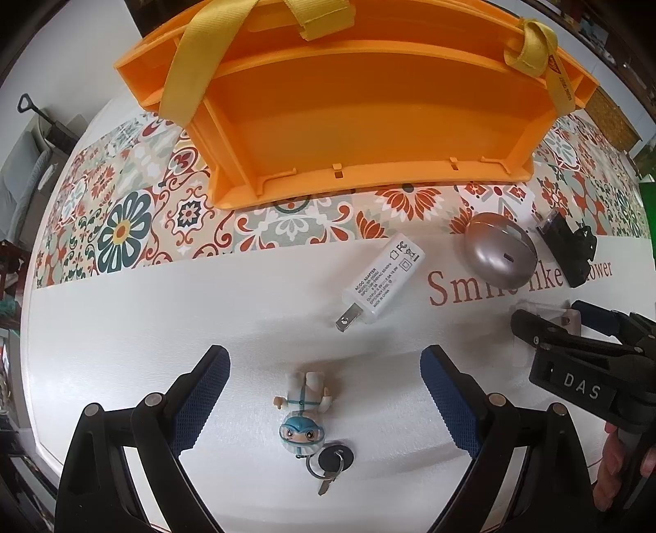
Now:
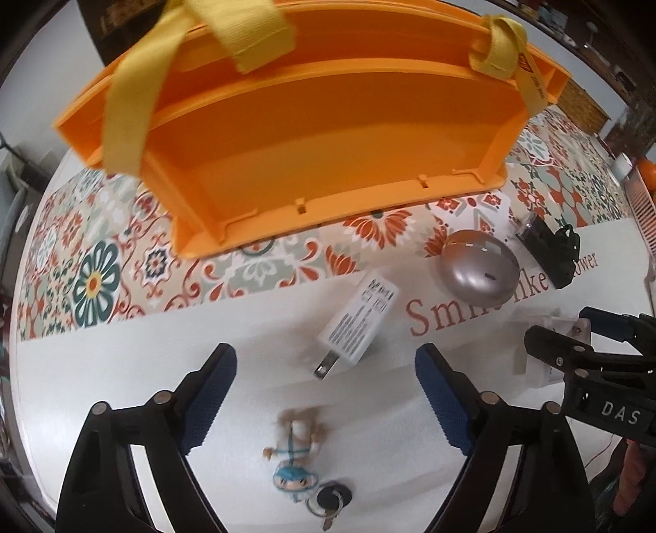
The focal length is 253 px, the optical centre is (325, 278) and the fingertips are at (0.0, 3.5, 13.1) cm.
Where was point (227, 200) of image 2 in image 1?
[269, 157]
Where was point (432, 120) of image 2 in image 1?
[466, 106]
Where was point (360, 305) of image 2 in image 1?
[387, 262]
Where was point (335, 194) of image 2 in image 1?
[371, 164]
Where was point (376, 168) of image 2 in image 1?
[411, 144]
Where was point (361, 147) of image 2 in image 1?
[399, 123]
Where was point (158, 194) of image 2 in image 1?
[203, 145]
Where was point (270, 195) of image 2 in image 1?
[310, 157]
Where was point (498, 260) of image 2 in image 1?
[518, 245]
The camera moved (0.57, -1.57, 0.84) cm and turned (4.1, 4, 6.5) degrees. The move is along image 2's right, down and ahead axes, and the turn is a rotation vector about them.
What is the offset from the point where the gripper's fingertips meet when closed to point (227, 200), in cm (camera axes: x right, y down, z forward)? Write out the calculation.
Match in image 1: (269, 157)
Lens distortion: too large to triangulate
Depth by eye ≈ 14.4 cm
Right of the camera ≈ -6.1 cm
Down from the camera ≈ -4.9 cm
Offset = (right, down, depth) - fingertips = (-6.1, -4.9, 14.4) - (0.0, 3.5, 13.1) = (-6.1, -8.4, 1.3) cm
If I closed now, would that point be between the fingertips? no
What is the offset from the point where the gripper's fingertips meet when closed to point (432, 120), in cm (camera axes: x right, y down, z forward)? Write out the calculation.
Match in image 1: (466, 106)
Lens distortion: too large to triangulate
Depth by eye ≈ 11.9 cm
Right of the camera ≈ 6.4 cm
Down from the camera ≈ -9.5 cm
Offset = (right, down, depth) - fingertips = (6.4, -9.5, 11.9) - (0.0, 3.5, 13.1) = (6.4, -13.0, -1.2) cm
If I closed now, would that point be between the fingertips? no
